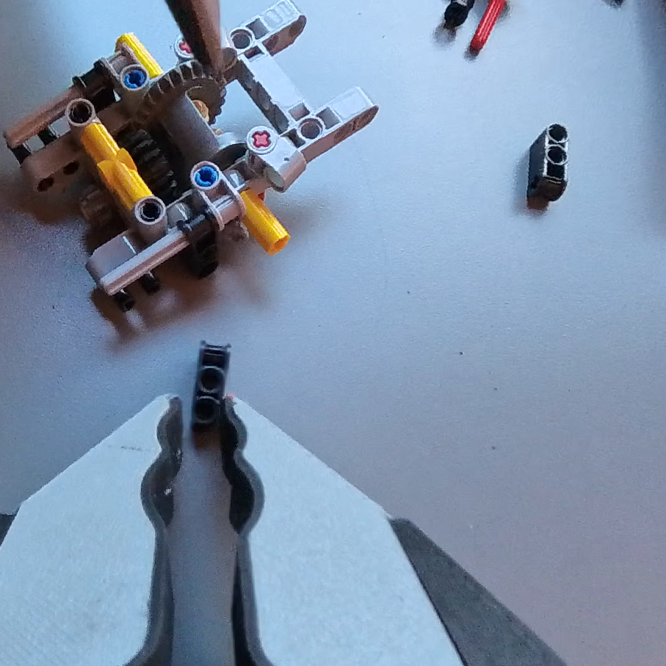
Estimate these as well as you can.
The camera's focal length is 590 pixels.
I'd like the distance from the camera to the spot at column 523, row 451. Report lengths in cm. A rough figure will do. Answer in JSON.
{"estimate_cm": 17}
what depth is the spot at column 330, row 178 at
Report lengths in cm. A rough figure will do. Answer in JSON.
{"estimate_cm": 20}
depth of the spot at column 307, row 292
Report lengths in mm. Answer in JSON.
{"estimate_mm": 175}
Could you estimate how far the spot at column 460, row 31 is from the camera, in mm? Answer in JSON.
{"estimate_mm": 235}
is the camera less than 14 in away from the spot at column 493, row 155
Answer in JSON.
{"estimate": true}
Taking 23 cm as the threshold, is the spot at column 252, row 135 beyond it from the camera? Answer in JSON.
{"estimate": false}
